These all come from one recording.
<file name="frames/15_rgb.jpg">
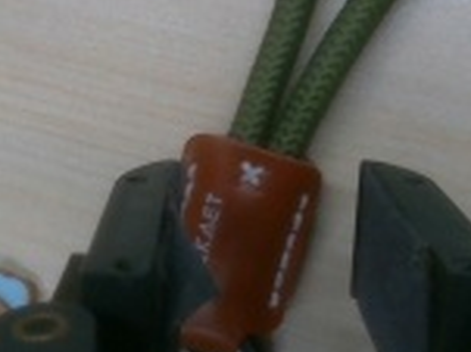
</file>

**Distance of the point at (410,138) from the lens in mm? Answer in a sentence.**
In camera coordinates, the point at (410,138) has a depth of 127 mm.

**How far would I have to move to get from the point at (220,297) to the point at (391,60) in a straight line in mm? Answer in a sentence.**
The direct distance between the point at (220,297) and the point at (391,60) works out to 54 mm.

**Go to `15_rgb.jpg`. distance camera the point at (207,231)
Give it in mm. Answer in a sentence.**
The estimated depth of the point at (207,231) from the camera is 110 mm.

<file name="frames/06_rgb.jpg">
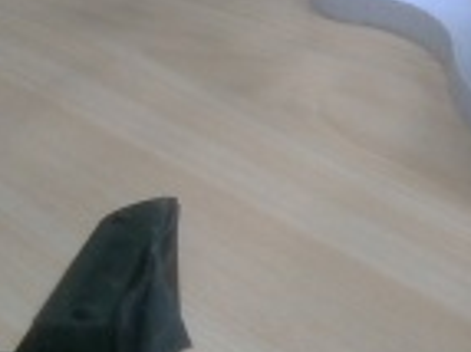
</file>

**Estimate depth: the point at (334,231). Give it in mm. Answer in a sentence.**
Looking through the camera, the point at (334,231) is about 224 mm away.

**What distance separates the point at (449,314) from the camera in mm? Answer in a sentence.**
The z-distance from the camera to the point at (449,314) is 194 mm.

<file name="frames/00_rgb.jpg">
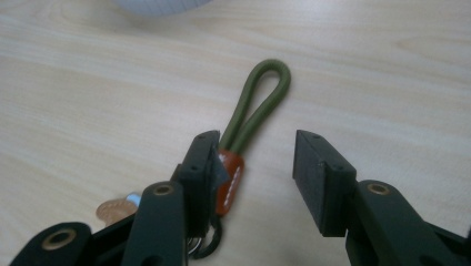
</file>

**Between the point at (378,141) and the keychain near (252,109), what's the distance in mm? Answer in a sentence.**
distance from the point at (378,141) to the keychain near (252,109) is roughly 73 mm

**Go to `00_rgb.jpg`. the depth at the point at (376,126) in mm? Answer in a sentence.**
The camera is separated from the point at (376,126) by 134 mm.

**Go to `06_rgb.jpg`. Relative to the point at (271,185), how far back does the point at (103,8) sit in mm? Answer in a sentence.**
The point at (103,8) is farther from the camera than the point at (271,185) by 121 mm.

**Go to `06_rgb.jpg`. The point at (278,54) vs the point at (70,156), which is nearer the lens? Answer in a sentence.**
Of the two, the point at (278,54) and the point at (70,156), the one nearest the camera is the point at (70,156).

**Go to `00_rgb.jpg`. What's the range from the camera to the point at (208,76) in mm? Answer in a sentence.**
The point at (208,76) appears at a camera distance of 170 mm.

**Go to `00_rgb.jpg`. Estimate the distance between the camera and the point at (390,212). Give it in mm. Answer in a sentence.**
The estimated depth of the point at (390,212) from the camera is 60 mm.

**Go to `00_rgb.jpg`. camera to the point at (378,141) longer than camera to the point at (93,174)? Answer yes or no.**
no

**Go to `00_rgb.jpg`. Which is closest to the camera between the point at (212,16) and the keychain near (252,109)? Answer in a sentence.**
In the depth comparison of the point at (212,16) and the keychain near (252,109), the closer one is the keychain near (252,109).

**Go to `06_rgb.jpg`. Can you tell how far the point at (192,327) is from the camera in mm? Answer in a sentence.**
The distance from the camera to the point at (192,327) comes out to 198 mm.

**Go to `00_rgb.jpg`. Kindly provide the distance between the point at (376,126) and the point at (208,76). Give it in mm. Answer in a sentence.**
Between the point at (376,126) and the point at (208,76), the distance is 110 mm.

